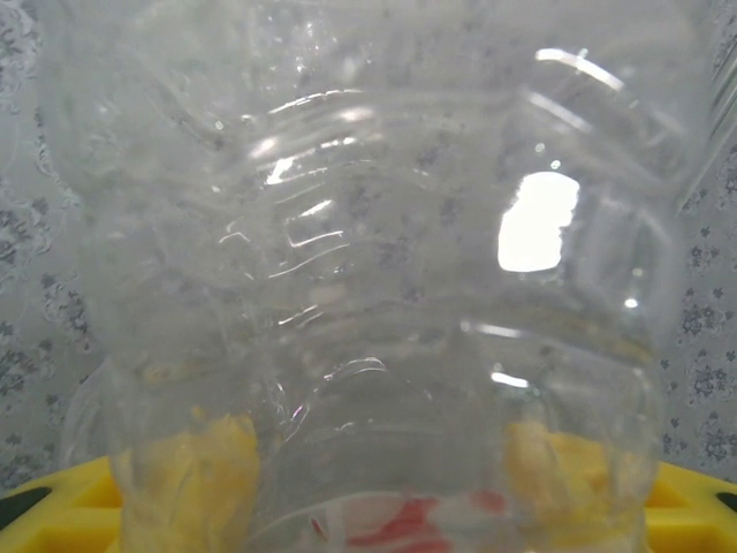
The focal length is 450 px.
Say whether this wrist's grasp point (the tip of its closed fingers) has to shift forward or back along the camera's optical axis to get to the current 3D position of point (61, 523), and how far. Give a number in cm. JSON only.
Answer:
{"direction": "back", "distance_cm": 3.5}

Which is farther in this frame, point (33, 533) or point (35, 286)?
point (35, 286)

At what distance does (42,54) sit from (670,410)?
2.725 feet

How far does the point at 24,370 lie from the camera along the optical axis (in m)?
0.387

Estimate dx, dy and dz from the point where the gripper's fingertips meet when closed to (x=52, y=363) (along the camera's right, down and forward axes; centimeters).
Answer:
(-28.6, 4.1, 30.2)

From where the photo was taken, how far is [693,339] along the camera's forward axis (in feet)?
2.109

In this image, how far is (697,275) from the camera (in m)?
0.640

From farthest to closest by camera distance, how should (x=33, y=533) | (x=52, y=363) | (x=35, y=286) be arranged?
(x=52, y=363), (x=35, y=286), (x=33, y=533)

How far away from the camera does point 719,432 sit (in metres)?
0.616

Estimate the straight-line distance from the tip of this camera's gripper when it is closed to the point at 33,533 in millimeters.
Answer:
57

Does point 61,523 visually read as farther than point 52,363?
No

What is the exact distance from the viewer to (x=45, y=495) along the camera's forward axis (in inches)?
2.45

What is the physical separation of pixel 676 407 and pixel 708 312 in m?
0.148

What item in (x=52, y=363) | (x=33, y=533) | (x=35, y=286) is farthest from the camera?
(x=52, y=363)

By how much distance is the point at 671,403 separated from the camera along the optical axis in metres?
0.667

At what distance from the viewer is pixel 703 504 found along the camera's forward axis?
0.202 feet

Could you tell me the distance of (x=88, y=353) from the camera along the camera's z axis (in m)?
0.405

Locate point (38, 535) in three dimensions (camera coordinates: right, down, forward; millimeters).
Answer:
(-43, 33, 57)

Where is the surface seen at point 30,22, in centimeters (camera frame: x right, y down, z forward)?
(-21.1, -15.6, 27.4)

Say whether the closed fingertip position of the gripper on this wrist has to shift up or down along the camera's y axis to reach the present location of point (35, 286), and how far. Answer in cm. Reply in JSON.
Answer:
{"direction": "up", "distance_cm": 2.8}

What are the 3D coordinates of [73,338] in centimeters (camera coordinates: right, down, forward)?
(-26.3, 5.3, 39.1)

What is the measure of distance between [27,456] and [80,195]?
0.920 ft

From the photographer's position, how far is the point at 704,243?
2.073ft

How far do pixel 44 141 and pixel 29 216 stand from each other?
0.059 m

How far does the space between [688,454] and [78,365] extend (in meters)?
0.783

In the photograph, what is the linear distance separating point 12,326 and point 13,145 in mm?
152
